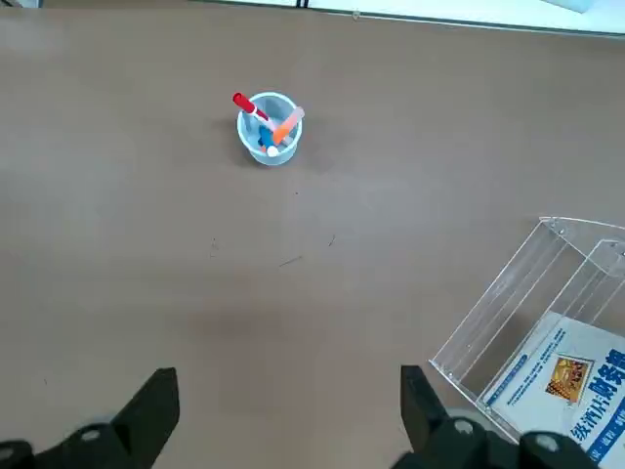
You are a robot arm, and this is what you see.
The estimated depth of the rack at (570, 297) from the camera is 64.3 cm.
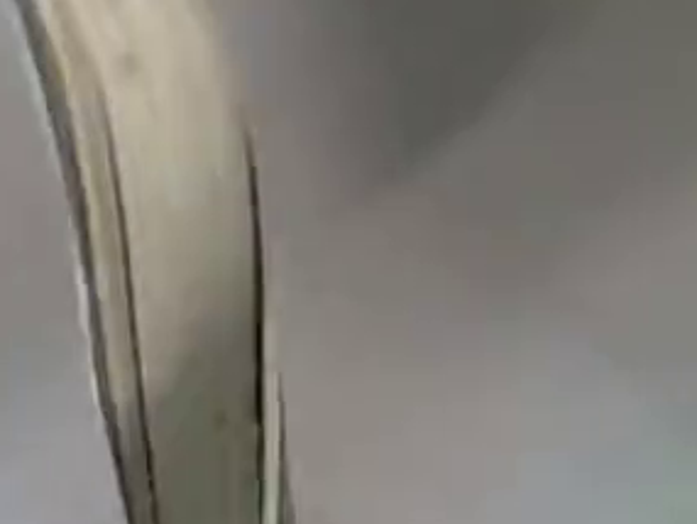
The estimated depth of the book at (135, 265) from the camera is 11.4 cm.
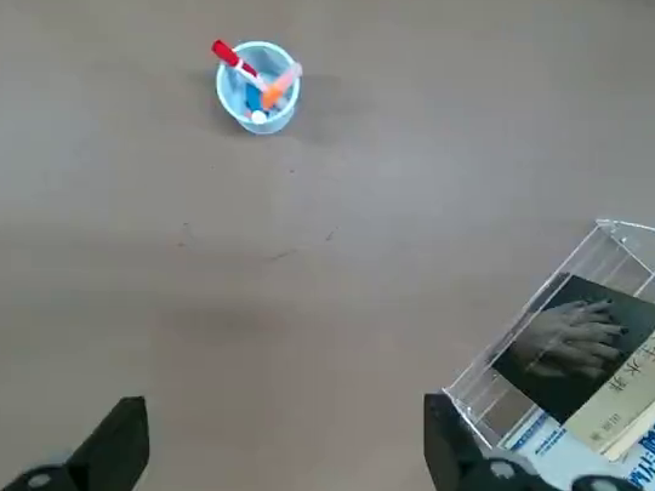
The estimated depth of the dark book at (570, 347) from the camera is 55.0 cm.
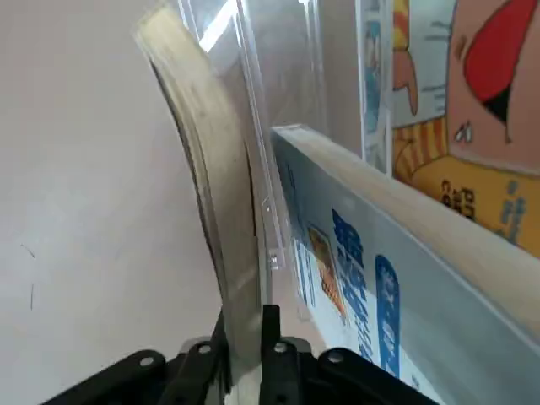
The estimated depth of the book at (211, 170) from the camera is 10.9 cm.
